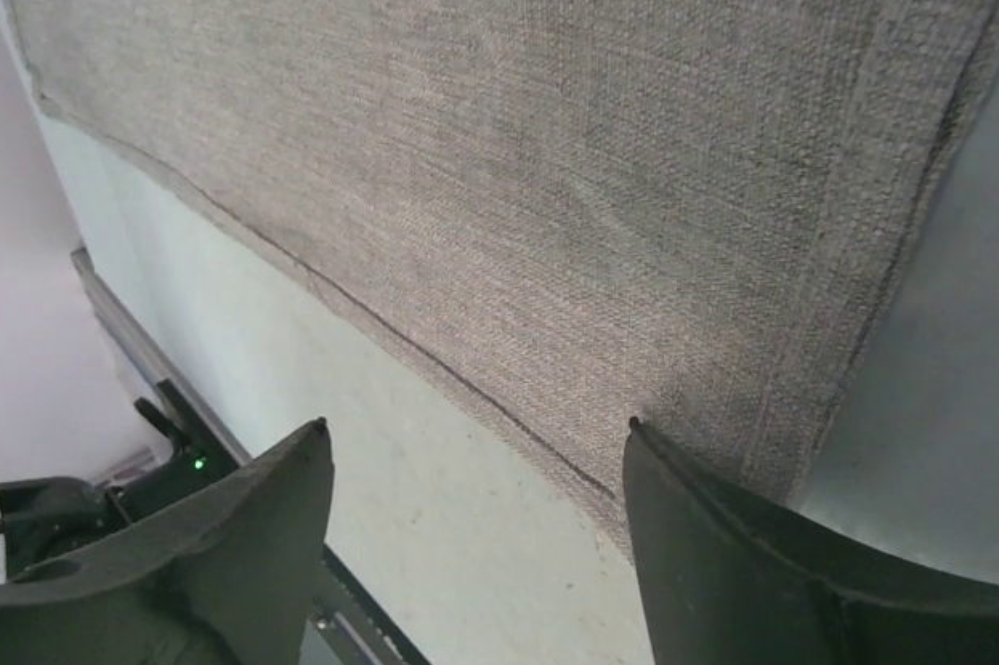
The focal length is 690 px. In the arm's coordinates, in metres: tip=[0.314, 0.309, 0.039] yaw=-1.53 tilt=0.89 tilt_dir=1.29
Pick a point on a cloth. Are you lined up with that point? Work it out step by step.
Cloth: pixel (586, 170)
Where the gripper would land, going straight down: (562, 382)
Gap right in the picture ≈ 0.002 m
Gap up in the picture ≈ 0.053 m
Picture right, in the arm's axes = (cos(yaw), sin(yaw)) = (cos(-1.53), sin(-1.53)) = (0.041, -0.999)
Picture up, in the arm's axes = (-sin(yaw), cos(yaw)) = (0.999, 0.041)
Move = gap right · picture right + gap up · picture up = 0.002 · (0.041, -0.999) + 0.053 · (0.999, 0.041) = (0.053, 0.000) m
Target = tip + move = (0.314, 0.309) + (0.053, 0.000) = (0.367, 0.309) m
Distance to move = √(0.053² + 0.000²) = 0.053 m
Lined up (within 0.02 m)? 0.053 ≥ 0.02, so no
